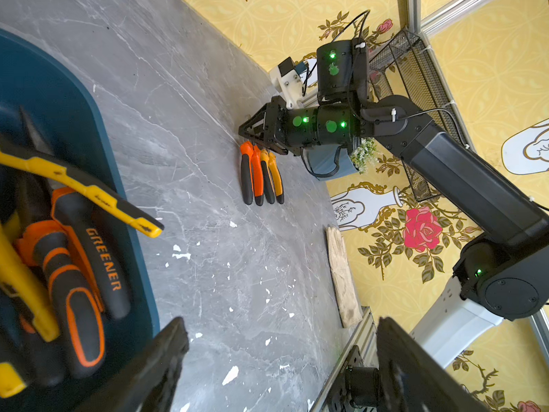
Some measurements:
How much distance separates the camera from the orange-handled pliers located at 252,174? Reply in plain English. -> Close to 41.6 cm.
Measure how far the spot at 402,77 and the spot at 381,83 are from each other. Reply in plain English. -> Best guess: 6.7 cm.
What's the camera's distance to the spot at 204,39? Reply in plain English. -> It's roughly 43.7 cm from the lens.
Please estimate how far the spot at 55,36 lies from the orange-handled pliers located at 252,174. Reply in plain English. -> It's about 27.9 cm.
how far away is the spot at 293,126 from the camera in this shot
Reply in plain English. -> Maybe 30.4 cm.
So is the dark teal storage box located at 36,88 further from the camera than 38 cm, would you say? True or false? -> False
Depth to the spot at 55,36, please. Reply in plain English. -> That's 22.9 cm.
